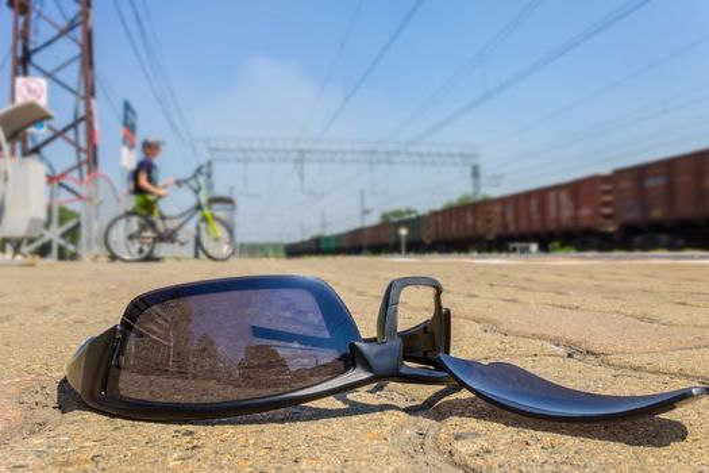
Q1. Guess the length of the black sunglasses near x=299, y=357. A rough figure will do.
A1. 144 mm

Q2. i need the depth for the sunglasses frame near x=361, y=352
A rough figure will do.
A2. 193 mm

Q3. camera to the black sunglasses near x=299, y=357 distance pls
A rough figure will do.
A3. 199 mm

